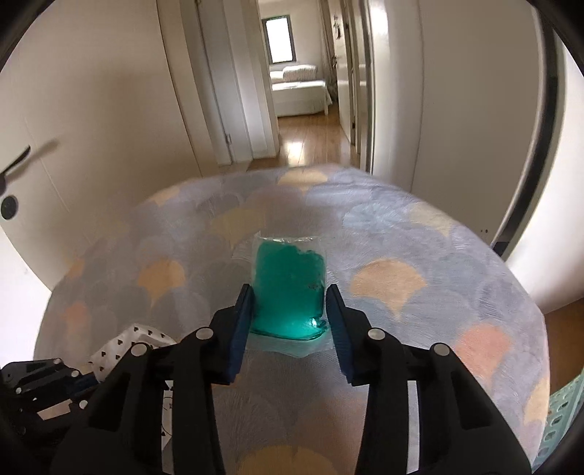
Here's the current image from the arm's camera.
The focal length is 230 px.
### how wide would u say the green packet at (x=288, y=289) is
38 mm

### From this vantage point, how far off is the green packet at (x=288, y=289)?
118 mm

